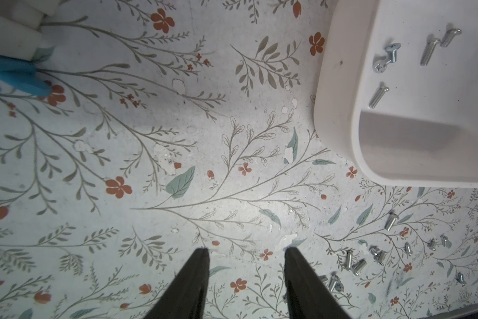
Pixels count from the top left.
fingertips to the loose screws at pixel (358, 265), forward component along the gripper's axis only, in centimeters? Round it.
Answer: About 10 cm
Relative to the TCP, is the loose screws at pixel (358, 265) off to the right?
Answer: Yes
